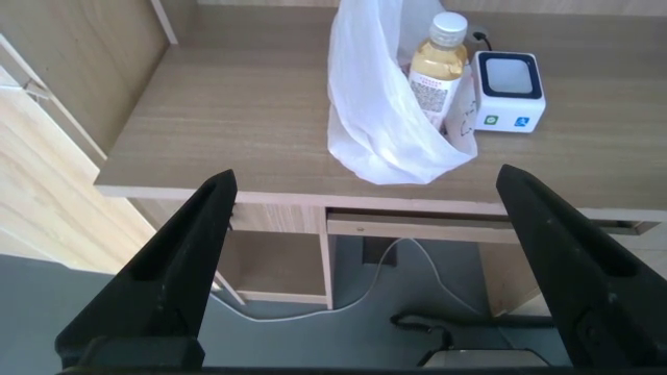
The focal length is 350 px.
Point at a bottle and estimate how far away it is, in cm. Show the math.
Pixel: (441, 56)
Edge pixels: (413, 59), (460, 76)
Span in pixels = √((460 − 413)² + (76 − 59)²) = 50 px
Physical span ≈ 5.7 cm
Distance = focal length × physical span / span in pixels = 350 × 5.7 / 50 = 39.9 cm
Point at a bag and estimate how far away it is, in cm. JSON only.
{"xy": [388, 144], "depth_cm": 39.4}
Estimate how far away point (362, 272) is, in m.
1.10
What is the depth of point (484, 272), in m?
1.08
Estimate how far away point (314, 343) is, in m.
0.98
